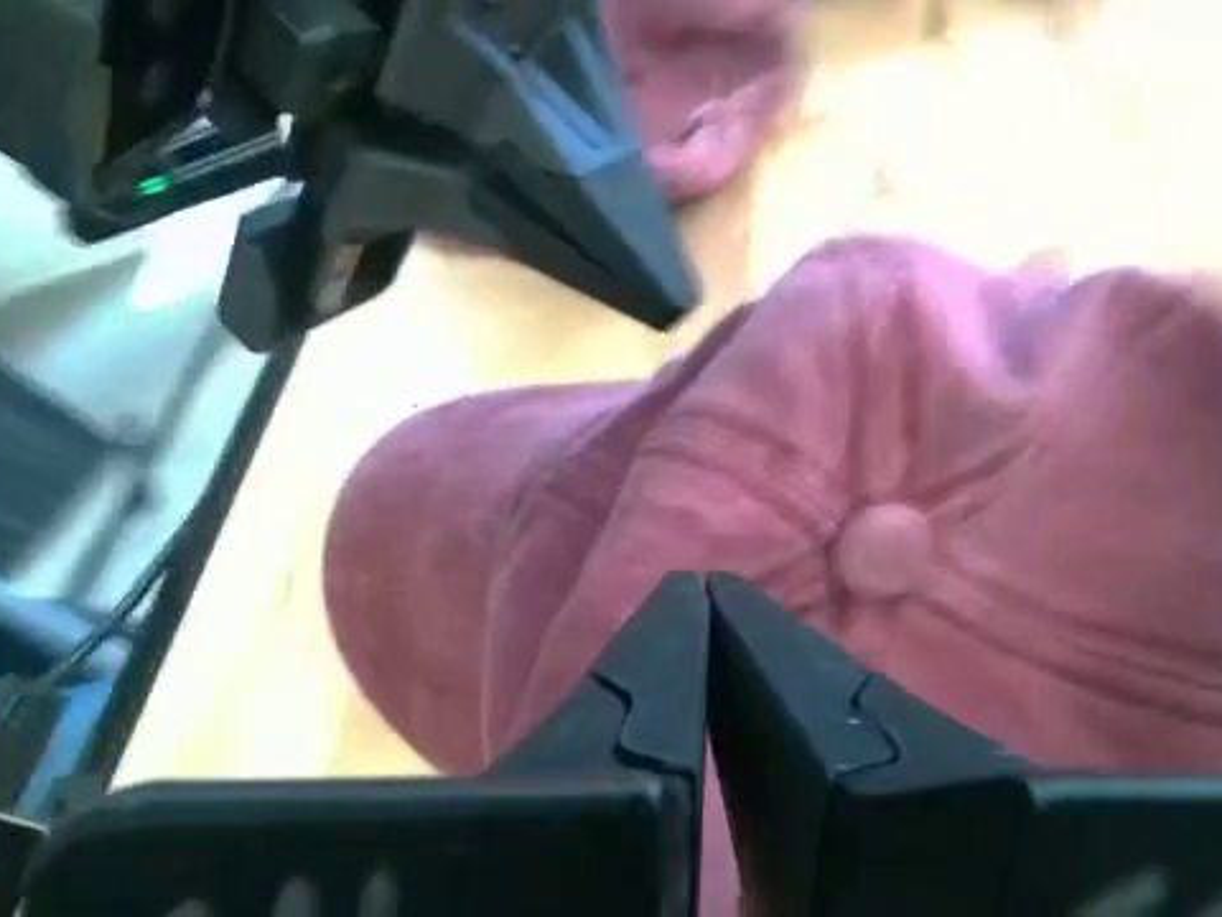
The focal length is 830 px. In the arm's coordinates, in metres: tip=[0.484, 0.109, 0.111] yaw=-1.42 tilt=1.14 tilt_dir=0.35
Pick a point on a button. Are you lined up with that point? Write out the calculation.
Button: pixel (887, 548)
Going straight down, the gripper lands at: (880, 851)
Offset right in the picture ≈ 0.021 m
Offset up in the picture ≈ 0.032 m
Picture right, in the arm's axes = (cos(yaw), sin(yaw)) = (cos(-1.42), sin(-1.42)) = (0.150, -0.989)
Picture up, in the arm's axes = (-sin(yaw), cos(yaw)) = (0.989, 0.150)
Move = offset right × picture right + offset up × picture up = 0.021 × (0.150, -0.989) + 0.032 × (0.989, 0.150) = (0.035, -0.016) m
Target = tip + move = (0.484, 0.109) + (0.035, -0.016) = (0.519, 0.093) m
Length of the move = √(0.035² + (-0.016)²) = 0.038 m
Lined up (within 0.02 m)? 0.038 ≥ 0.02, so no
